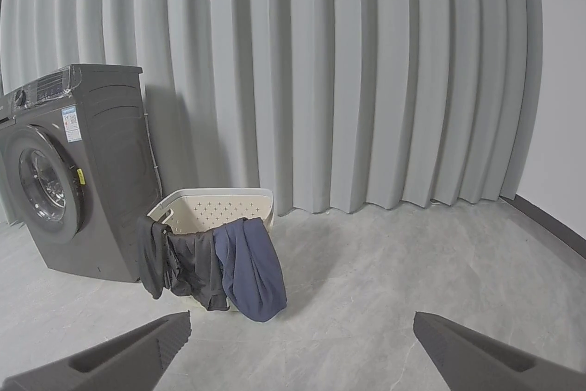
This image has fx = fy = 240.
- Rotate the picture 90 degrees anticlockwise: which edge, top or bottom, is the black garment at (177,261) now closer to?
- Bottom.
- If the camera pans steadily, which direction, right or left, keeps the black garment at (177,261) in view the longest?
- Left.
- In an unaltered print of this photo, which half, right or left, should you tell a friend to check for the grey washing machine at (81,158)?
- Left.
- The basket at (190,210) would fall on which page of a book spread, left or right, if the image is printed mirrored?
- Right.
